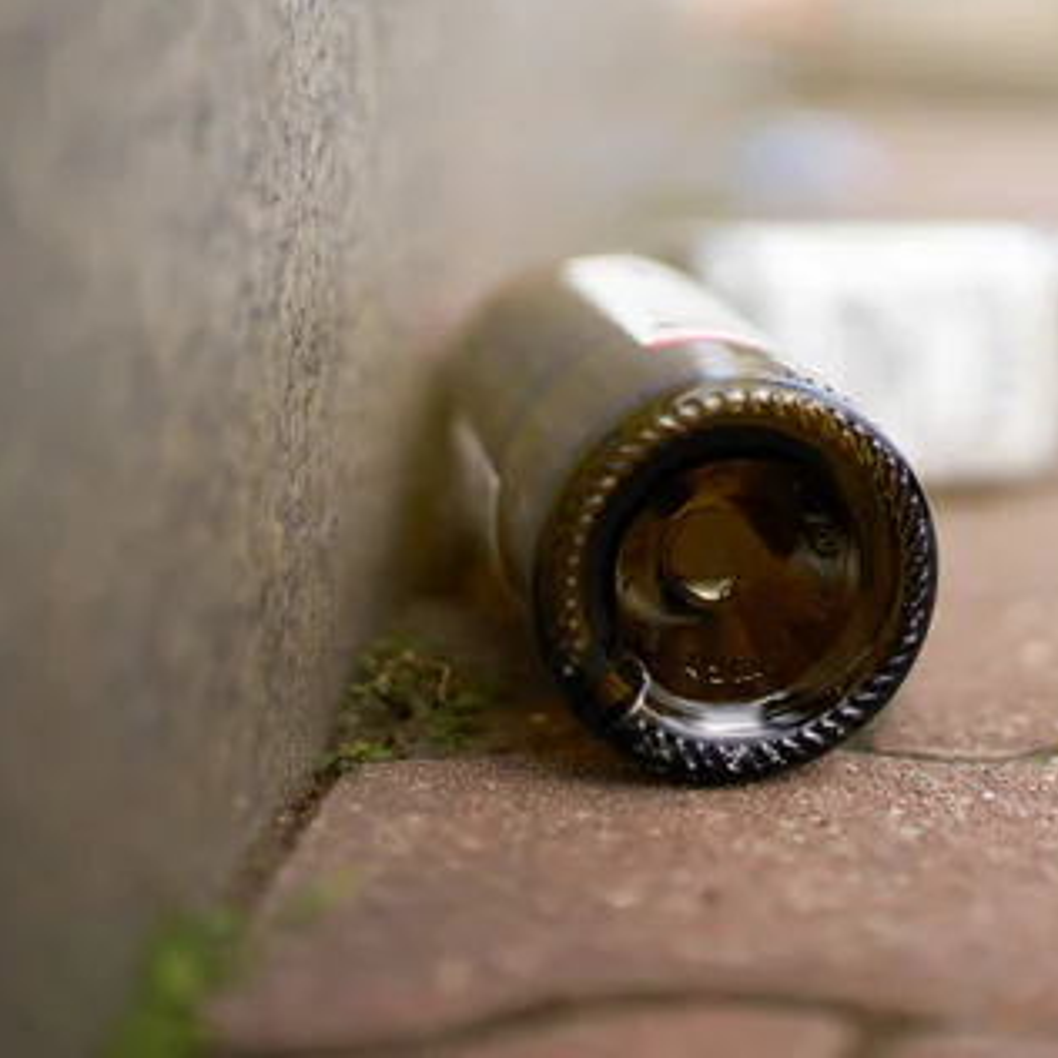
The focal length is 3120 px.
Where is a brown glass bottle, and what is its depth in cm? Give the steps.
Position in the image: (691, 520)
Edge pixels: (510, 286), (852, 728)
Span in pixels = sqrt((852 - 510)^2 + (728 - 286)^2) = 559 px
Actual span ≈ 10.9 cm
Distance = focal length * actual span / span in pixels = 3120 * 10.9 / 559 = 60.8 cm
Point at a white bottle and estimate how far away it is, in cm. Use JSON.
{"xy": [1002, 329], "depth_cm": 87.1}
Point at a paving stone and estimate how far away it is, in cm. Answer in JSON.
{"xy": [929, 895], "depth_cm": 56.1}
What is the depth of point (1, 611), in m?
0.462
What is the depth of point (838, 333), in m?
0.844
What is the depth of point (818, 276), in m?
0.841
